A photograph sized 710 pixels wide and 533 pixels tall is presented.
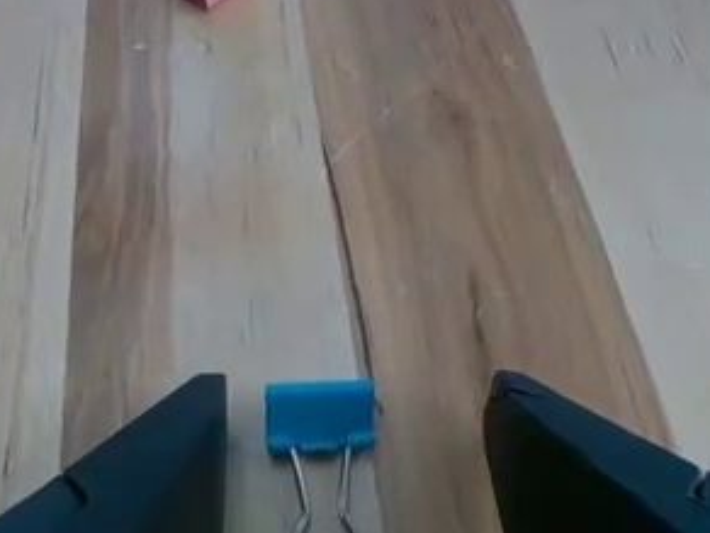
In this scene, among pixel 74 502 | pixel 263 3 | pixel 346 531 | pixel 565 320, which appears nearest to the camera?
pixel 74 502

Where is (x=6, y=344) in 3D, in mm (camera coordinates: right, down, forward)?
(-54, 12, 118)

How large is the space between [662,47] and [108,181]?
0.11m

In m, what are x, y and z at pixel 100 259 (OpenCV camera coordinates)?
(-0.042, -0.001, 0.128)

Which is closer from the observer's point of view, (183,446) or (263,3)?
(183,446)

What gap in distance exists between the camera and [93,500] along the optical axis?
68 mm

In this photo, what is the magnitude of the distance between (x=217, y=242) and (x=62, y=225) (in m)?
0.03

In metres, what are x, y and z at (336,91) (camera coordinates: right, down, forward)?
(-0.004, -0.033, 0.151)

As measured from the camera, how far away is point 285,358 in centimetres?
12.0

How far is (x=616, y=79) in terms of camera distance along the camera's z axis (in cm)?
15.6

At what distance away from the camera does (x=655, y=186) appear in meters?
0.14

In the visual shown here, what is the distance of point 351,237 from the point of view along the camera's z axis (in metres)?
0.13

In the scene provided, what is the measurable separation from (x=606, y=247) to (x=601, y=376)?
24 mm

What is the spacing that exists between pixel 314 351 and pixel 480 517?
0.110 ft

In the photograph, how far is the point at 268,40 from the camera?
0.517 ft

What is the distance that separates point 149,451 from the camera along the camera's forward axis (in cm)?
7.8

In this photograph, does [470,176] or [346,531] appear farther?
[470,176]

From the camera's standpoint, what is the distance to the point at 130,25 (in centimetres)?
15.8

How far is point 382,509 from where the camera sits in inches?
4.29

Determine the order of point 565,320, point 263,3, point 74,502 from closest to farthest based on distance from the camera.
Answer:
point 74,502 < point 565,320 < point 263,3

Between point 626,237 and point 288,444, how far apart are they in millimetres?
67

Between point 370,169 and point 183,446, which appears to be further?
point 370,169

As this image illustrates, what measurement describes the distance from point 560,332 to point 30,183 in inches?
3.63
